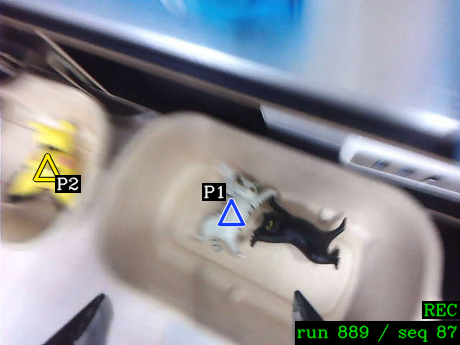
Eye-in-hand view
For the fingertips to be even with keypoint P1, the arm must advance 0.121m.
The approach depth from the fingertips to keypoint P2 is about 0.145m.
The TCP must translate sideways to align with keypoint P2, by 0.133m left.
